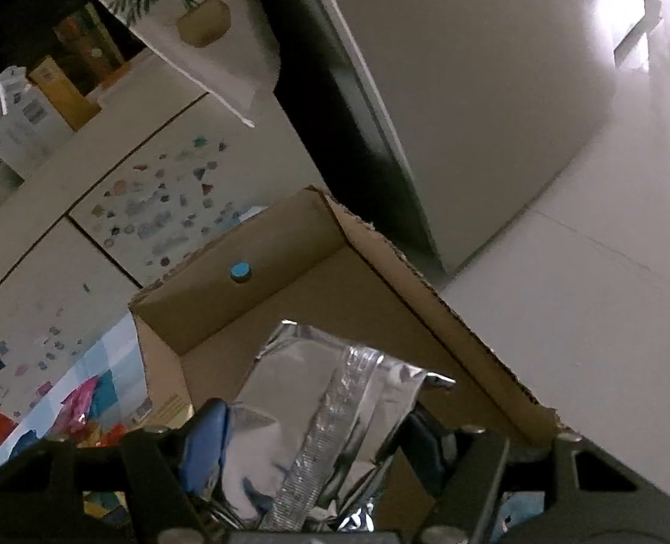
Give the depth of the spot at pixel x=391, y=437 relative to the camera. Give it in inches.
Approximately 4.6 inches.
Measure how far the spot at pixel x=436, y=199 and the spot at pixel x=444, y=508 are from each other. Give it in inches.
It comes to 21.3 inches.
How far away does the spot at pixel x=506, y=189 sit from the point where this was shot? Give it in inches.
About 25.3 inches from the camera.
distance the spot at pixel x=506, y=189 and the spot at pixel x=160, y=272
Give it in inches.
Close to 19.8 inches.
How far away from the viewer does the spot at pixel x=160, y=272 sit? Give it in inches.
I'd estimate 19.6 inches.
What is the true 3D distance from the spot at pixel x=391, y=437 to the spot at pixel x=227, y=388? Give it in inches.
approx 10.1 inches
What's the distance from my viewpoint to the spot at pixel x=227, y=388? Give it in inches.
Roughly 13.6 inches.
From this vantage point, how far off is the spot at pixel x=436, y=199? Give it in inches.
That's 22.6 inches.
